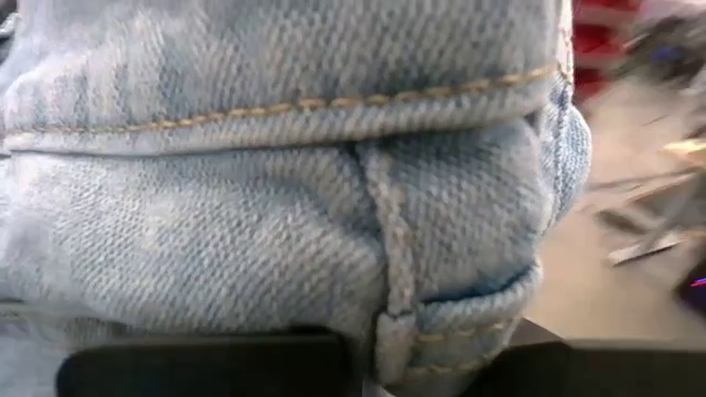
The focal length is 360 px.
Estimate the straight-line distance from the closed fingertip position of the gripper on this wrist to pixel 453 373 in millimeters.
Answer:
52

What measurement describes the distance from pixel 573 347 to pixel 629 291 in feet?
8.583

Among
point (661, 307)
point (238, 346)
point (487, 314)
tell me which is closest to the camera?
point (238, 346)

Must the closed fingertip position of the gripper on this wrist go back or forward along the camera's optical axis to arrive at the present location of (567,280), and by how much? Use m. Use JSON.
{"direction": "forward", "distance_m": 1.972}

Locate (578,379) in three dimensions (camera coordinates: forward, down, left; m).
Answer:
(0.037, 0.019, -0.023)

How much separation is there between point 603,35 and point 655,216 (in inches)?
58.72

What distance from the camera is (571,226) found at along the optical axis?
2.535 meters

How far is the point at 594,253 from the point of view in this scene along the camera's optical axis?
91.39 inches

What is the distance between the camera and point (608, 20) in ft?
9.006

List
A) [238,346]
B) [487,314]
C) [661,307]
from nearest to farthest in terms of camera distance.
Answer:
1. [238,346]
2. [487,314]
3. [661,307]

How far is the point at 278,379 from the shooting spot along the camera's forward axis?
3.6 cm

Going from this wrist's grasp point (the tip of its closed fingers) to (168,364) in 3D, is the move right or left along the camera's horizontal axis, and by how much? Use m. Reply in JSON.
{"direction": "left", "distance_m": 0.029}

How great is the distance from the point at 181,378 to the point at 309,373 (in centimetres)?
1.3

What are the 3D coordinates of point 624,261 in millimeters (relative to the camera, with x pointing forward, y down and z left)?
(2283, 396, -1740)

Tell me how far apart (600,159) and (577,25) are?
1.394 m

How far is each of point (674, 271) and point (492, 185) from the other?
3.017 metres

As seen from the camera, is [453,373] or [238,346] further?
[453,373]

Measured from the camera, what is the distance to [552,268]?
2.152 m

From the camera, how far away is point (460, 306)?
55 mm

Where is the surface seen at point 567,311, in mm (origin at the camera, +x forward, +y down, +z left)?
(1886, 591, -1129)

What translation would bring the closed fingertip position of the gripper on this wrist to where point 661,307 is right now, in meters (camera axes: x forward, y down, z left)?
(1.882, 0.582, -1.712)

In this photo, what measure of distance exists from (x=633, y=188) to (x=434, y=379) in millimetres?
3934

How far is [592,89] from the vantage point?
3198mm

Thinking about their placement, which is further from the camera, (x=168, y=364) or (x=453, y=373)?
(x=453, y=373)

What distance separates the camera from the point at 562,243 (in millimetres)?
2365

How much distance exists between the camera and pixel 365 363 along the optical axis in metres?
0.060
